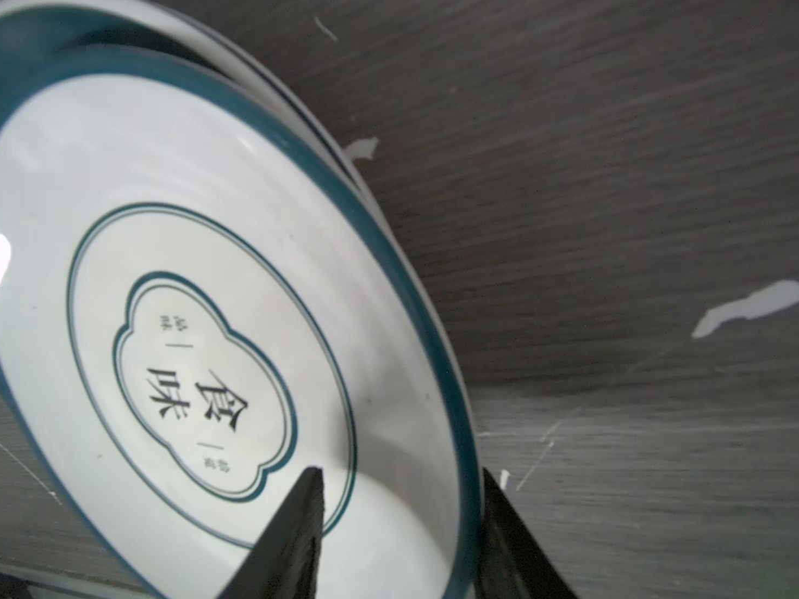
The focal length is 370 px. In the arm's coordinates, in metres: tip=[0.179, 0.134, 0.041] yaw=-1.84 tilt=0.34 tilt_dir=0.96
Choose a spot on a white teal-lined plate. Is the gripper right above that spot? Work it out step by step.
White teal-lined plate: pixel (200, 325)
Spot straight below the gripper: (434, 401)
Offset right in the picture ≈ -0.069 m
Offset up in the picture ≈ 0.028 m
Picture right, in the arm's axes = (cos(yaw), sin(yaw)) = (cos(-1.84), sin(-1.84)) = (-0.266, -0.964)
Picture up, in the arm's axes = (-sin(yaw), cos(yaw)) = (0.964, -0.266)
Move = offset right × picture right + offset up × picture up = -0.069 × (-0.266, -0.964) + 0.028 × (0.964, -0.266) = (0.045, 0.059) m
New position = tip + move = (0.179, 0.134) + (0.045, 0.059) = (0.224, 0.193) m
Distance to move = √(0.045² + 0.059²) = 0.074 m
Lined up (within 0.02 m)? 0.074 ≥ 0.02, so no
